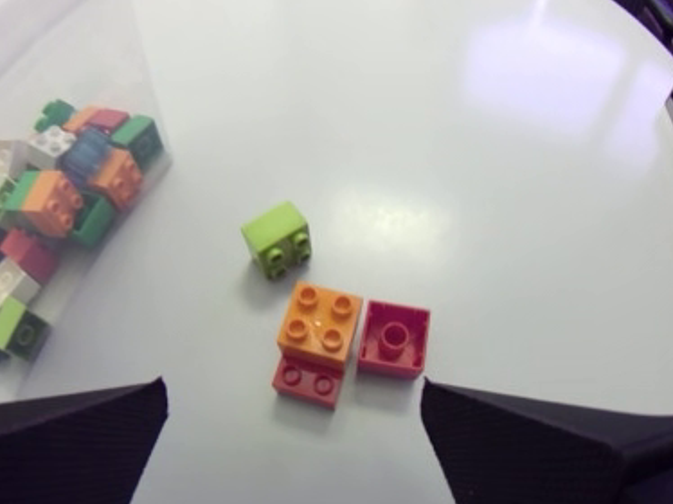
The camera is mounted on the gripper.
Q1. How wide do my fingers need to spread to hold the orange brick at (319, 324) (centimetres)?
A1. My estimate is 3.1 centimetres.

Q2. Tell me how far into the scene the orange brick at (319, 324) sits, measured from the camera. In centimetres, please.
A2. The orange brick at (319, 324) sits about 18.0 centimetres away.

